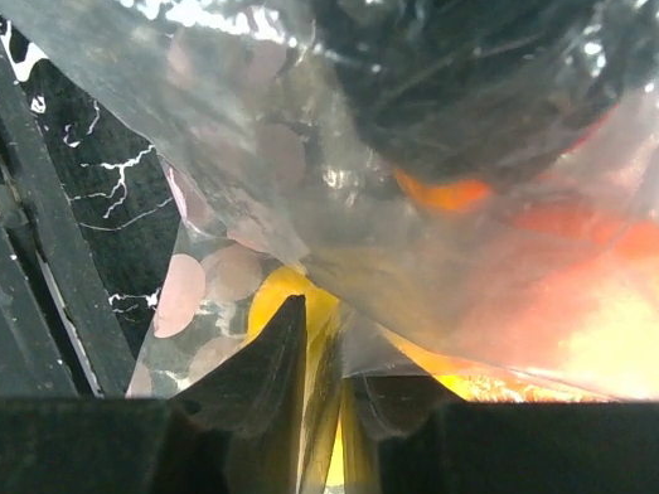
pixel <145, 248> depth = 227 mm
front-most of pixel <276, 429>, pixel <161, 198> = Pixel <276, 429>
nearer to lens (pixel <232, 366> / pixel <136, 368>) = Pixel <232, 366>
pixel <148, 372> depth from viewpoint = 246 mm
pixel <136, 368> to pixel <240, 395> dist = 188 mm
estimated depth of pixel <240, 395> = 82 mm
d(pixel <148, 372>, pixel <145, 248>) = 59 mm
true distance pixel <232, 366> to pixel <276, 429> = 24 mm
